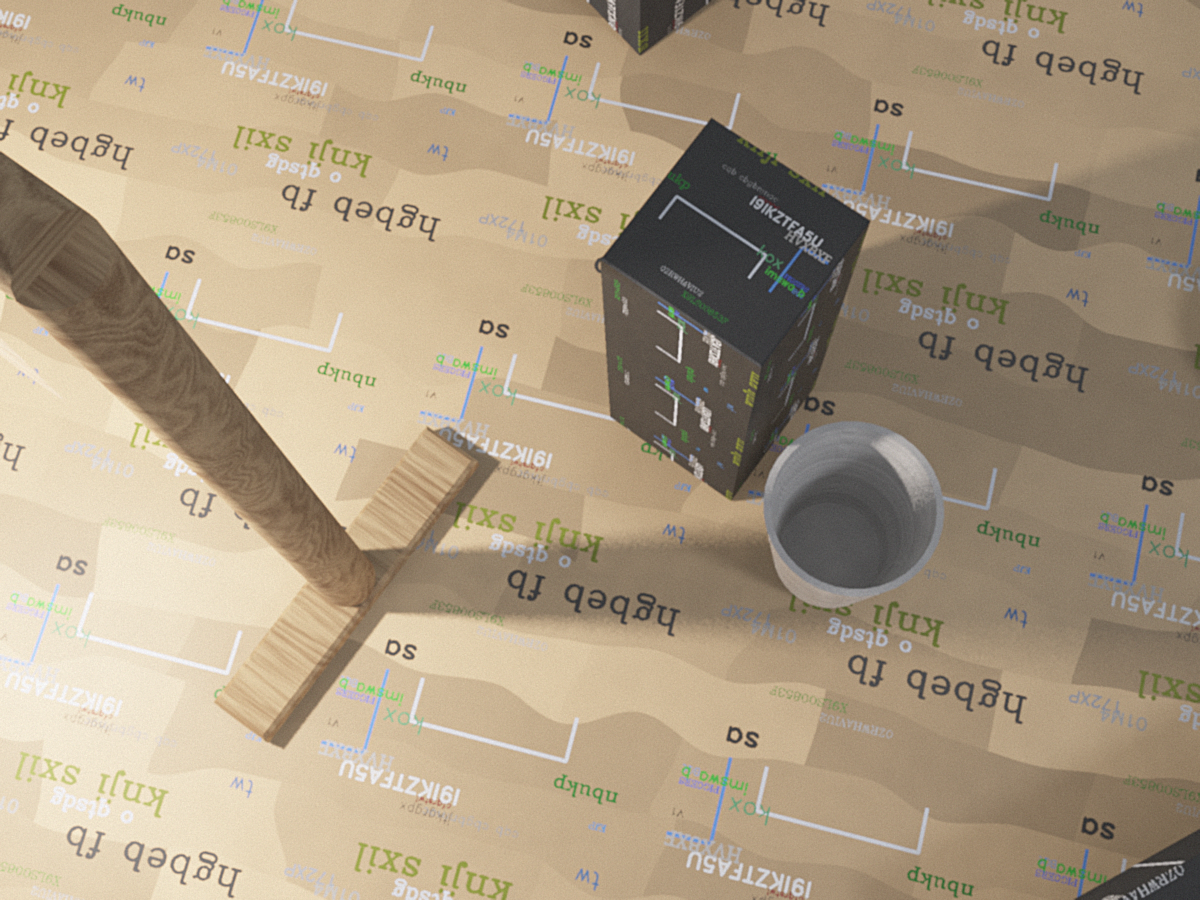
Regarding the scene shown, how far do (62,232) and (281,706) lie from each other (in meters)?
0.40

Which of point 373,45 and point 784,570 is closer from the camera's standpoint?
point 784,570

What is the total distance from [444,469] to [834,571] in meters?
0.19

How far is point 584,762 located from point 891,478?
188mm

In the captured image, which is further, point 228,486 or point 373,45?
point 373,45

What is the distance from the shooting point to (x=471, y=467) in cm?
76.0

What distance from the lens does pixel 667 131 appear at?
32.10 inches

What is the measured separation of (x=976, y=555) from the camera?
29.67 inches

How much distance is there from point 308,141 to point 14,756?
32.9 centimetres

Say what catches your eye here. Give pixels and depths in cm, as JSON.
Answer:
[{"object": "cup", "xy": [851, 513], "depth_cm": 75.6}]

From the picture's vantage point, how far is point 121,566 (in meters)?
0.76

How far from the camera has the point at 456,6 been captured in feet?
2.75

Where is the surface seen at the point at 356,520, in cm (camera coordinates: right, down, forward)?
(-11.3, 3.3, 75.4)

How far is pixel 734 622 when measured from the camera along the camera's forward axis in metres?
0.75

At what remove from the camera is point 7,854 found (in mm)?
728

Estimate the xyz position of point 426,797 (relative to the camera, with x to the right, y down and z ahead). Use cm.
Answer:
(-7.8, 15.7, 73.0)

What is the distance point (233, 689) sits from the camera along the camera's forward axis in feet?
2.41
